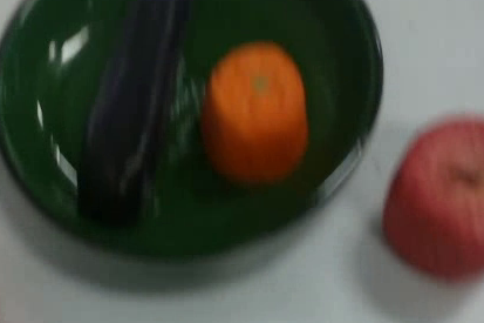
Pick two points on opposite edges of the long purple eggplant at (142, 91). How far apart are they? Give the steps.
Physical size ≈ 4.0 cm
Edges: (101, 82), (172, 98)
Apparent size = √((172 − 101)² + (98 − 82)²) = 73 px
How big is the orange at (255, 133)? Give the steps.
Physical size ≈ 7.4 cm
Edges: (247, 45), (260, 182)
Apparent size = √((260 − 247)² + (182 − 45)²) = 138 px
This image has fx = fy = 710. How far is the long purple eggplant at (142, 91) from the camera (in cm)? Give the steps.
Depth = focal length × physical size / apparent size = 710 × 4.0 / 73 = 38.9 cm
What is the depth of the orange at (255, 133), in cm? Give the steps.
Depth = focal length × physical size / apparent size = 710 × 7.4 / 138 = 38.1 cm
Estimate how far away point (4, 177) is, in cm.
42.2
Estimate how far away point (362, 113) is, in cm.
38.2
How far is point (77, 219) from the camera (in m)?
0.375
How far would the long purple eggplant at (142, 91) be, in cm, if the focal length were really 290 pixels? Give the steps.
Depth = focal length × physical size / apparent size = 290 × 4.0 / 73 = 15.9 cm
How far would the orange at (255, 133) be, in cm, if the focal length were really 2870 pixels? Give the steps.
Depth = focal length × physical size / apparent size = 2870 × 7.4 / 138 = 153.9 cm
